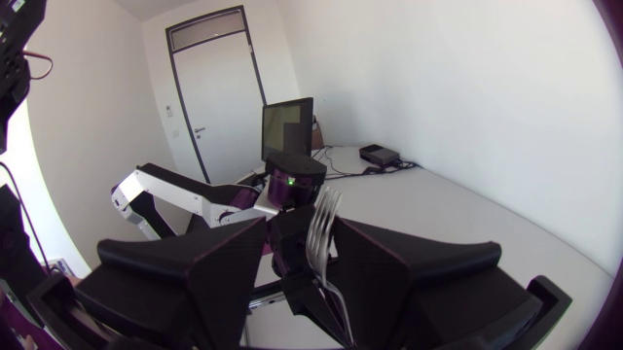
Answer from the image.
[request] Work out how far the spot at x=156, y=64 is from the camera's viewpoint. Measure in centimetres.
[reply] 216.5 centimetres
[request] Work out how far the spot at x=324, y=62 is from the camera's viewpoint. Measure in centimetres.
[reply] 171.2 centimetres
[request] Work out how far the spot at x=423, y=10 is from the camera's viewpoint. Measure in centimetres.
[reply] 62.1 centimetres
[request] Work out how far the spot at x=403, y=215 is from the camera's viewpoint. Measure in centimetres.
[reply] 69.8 centimetres
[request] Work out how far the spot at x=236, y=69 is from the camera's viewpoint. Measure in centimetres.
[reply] 246.8 centimetres
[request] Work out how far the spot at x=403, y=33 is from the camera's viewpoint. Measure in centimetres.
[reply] 79.5 centimetres
